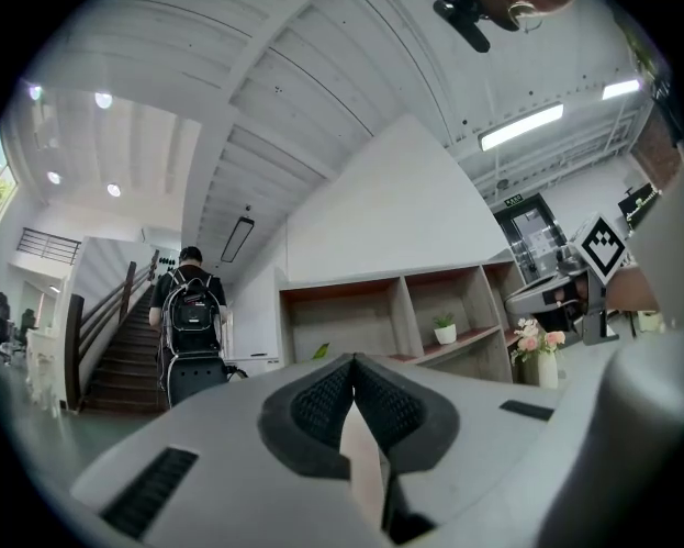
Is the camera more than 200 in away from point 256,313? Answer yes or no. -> no
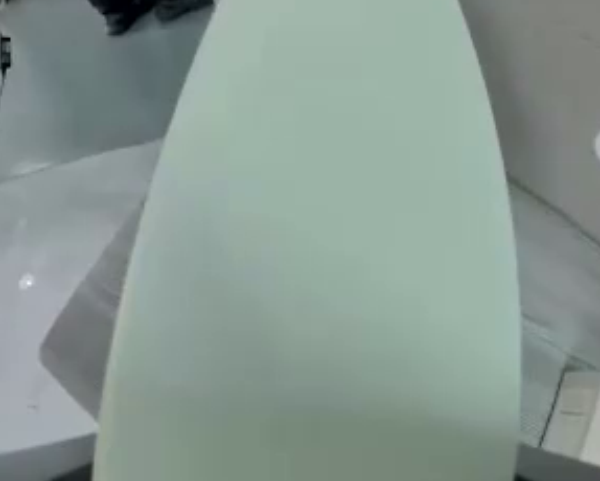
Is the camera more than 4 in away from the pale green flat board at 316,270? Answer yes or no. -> no
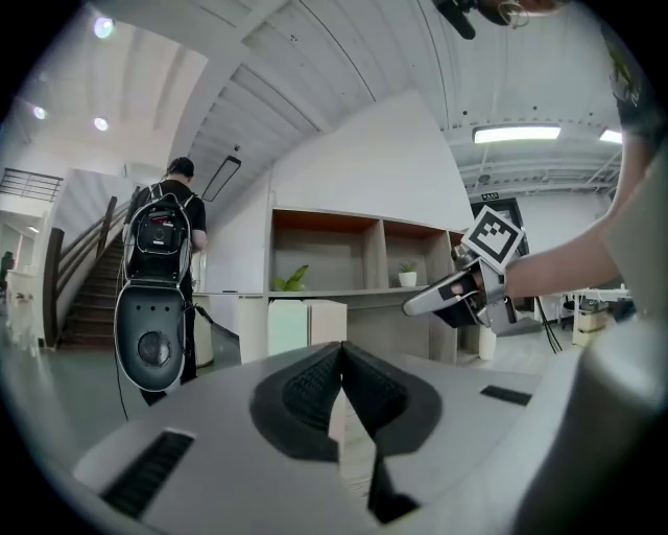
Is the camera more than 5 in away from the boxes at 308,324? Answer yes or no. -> yes
